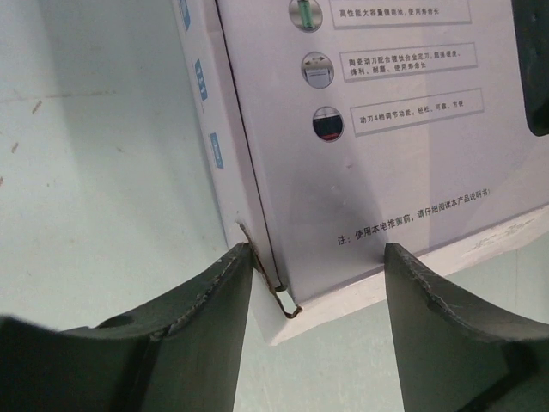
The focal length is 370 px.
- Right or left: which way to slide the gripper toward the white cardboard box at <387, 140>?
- right
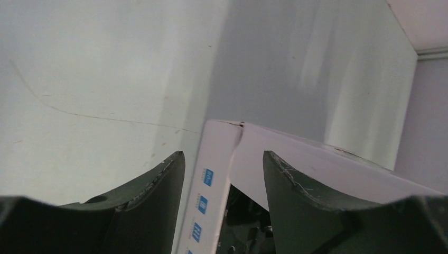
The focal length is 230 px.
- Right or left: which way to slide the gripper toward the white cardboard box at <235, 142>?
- right
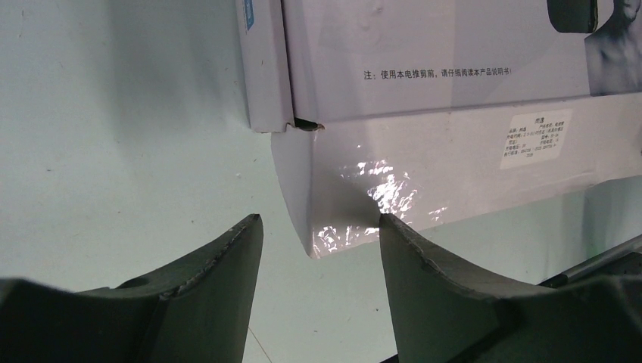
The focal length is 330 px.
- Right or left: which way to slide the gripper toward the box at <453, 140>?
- right
